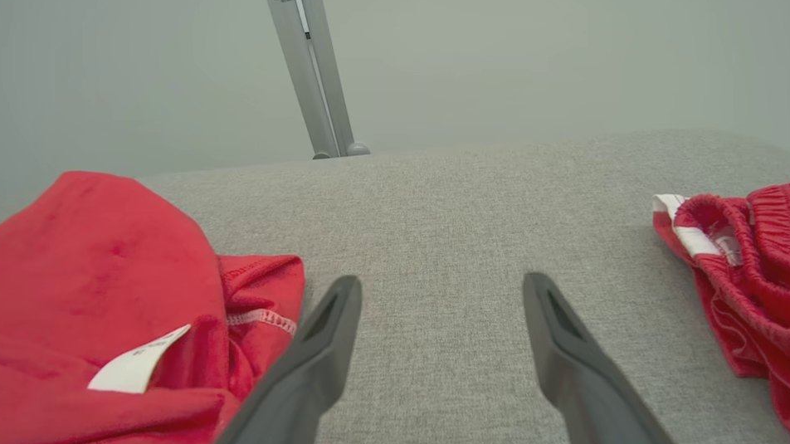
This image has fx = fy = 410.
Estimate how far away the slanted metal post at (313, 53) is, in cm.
61.9
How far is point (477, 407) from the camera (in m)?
0.177
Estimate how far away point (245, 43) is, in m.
0.597
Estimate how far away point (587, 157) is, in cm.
34.7
